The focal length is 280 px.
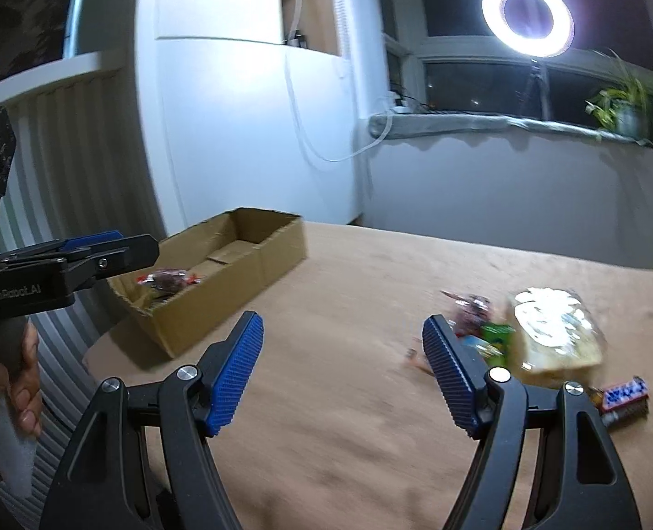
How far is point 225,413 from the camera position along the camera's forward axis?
73 mm

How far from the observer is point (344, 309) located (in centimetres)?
30.0

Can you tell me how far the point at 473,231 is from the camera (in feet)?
2.472

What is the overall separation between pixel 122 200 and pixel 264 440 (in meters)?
0.468

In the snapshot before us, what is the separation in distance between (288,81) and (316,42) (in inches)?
13.75

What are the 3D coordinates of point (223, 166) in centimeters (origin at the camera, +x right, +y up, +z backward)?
(-18.5, 17.2, -45.5)

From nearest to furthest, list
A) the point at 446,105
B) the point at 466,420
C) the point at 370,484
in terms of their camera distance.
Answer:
the point at 466,420 < the point at 370,484 < the point at 446,105

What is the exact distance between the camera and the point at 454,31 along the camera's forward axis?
3.164 feet

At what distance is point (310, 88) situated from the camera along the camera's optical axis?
1.948 feet

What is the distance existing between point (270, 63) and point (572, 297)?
641 mm

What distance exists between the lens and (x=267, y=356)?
0.819ft

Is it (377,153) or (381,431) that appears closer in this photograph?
(381,431)

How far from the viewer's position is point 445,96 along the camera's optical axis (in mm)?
1224

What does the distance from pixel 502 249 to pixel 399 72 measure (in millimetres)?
1284

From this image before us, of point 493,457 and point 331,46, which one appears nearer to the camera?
point 493,457

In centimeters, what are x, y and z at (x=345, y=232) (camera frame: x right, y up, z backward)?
(3.2, 5.4, -47.7)

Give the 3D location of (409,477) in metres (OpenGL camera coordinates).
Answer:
(0.049, -0.136, -0.134)

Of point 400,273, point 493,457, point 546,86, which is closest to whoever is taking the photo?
point 493,457

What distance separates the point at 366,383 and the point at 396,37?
161.4 centimetres

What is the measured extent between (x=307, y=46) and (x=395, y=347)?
92.1 cm

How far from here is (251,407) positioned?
0.200 m

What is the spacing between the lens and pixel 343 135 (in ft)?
2.486

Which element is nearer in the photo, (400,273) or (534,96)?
(400,273)
